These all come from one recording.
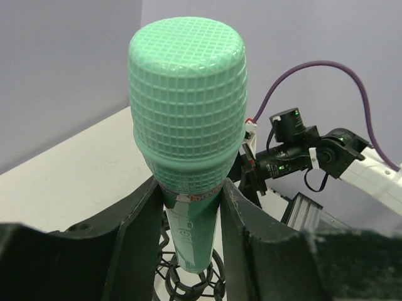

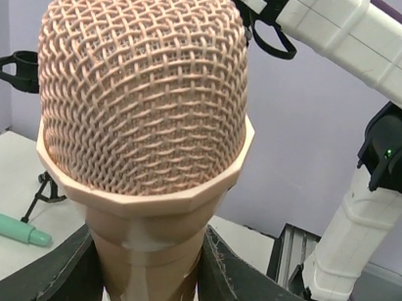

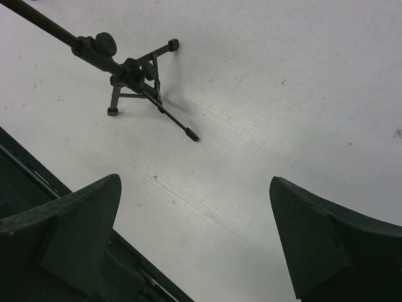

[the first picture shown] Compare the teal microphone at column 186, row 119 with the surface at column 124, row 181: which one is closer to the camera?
The teal microphone at column 186, row 119.
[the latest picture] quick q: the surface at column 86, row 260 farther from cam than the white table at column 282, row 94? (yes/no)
No.
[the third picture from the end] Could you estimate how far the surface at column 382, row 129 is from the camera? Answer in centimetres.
62.1 cm.
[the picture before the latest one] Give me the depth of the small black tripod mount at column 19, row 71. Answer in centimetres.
50.0 cm.
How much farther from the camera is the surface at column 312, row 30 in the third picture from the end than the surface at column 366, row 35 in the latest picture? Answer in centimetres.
28.8 cm.
